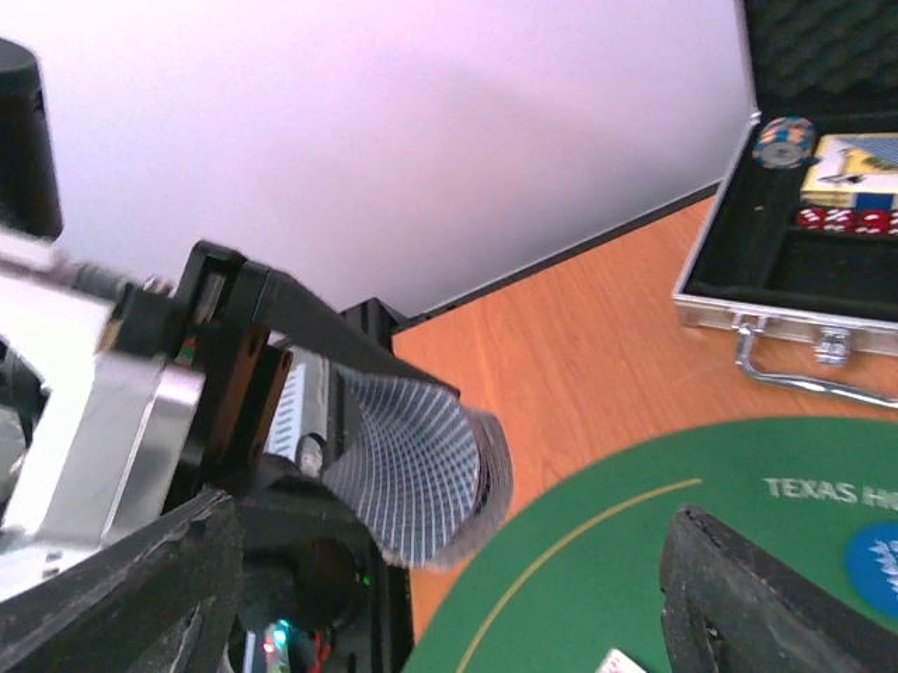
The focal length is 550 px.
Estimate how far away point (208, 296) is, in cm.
18.5
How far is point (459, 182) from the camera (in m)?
0.527
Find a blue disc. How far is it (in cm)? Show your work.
Location: (872, 554)
Edge pixels: (872, 526), (872, 606)
Apparent span = 606 - 526 = 80 px
Physical span ≈ 4.0 cm
Depth = focal length · physical span / apparent span = 550 · 4.0 / 80 = 27.5 cm
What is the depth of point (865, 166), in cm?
39.8
